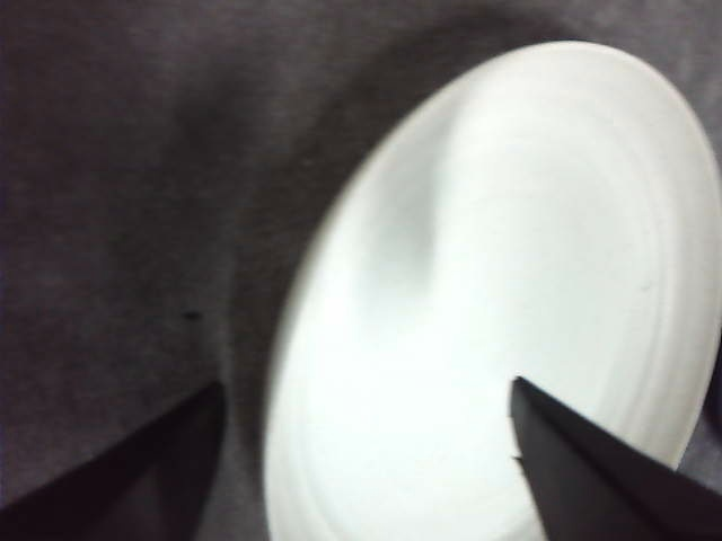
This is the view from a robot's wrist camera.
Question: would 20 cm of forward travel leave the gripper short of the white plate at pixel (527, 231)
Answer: nope

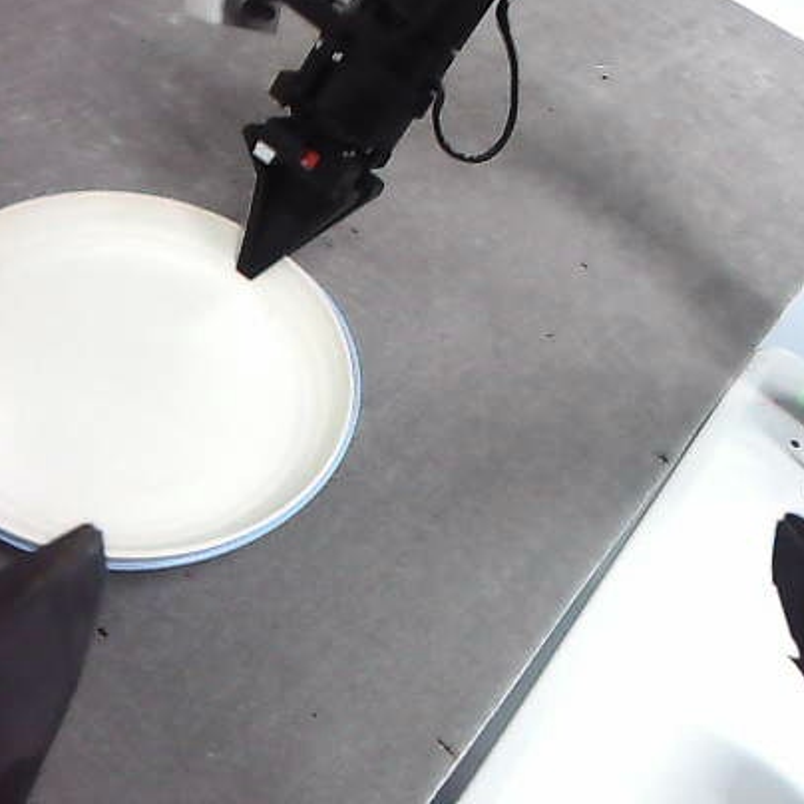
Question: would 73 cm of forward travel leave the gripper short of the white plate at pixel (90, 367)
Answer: nope

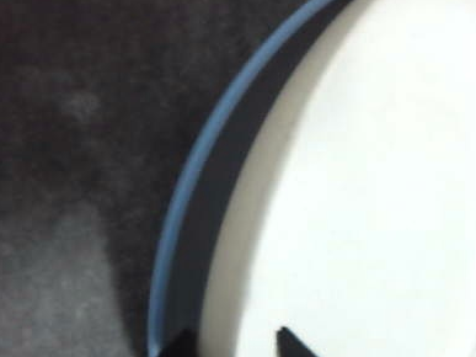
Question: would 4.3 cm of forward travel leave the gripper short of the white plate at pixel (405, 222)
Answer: yep

